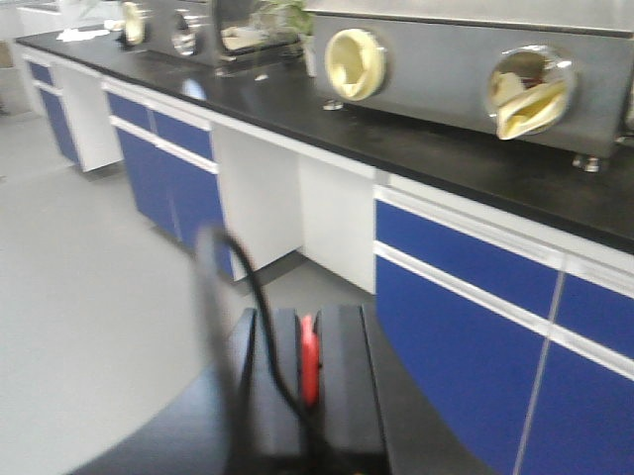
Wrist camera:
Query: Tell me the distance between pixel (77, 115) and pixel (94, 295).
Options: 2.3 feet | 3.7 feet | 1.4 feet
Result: 3.7 feet
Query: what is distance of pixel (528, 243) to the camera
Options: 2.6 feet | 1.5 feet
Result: 2.6 feet
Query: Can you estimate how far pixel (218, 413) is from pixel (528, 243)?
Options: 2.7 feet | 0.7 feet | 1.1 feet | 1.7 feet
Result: 2.7 feet
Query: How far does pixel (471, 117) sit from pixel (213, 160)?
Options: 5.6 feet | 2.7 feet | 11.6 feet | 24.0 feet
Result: 2.7 feet
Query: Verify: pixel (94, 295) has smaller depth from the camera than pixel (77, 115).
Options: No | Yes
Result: Yes
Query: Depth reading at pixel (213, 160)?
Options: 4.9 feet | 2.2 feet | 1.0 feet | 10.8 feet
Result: 4.9 feet
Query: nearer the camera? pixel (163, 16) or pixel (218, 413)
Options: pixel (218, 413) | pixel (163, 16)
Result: pixel (218, 413)
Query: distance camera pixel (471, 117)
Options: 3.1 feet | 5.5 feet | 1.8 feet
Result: 3.1 feet
